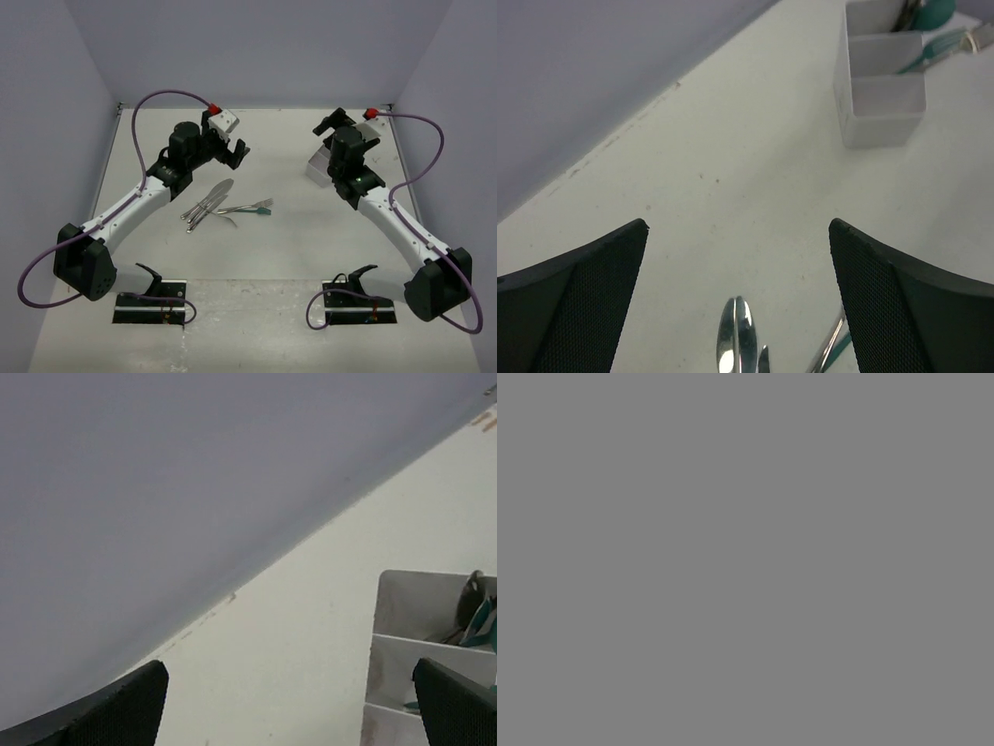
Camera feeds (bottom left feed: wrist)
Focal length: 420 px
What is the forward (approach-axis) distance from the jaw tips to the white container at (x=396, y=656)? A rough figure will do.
11 cm
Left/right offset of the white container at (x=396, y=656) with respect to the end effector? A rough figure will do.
Right by 8 cm
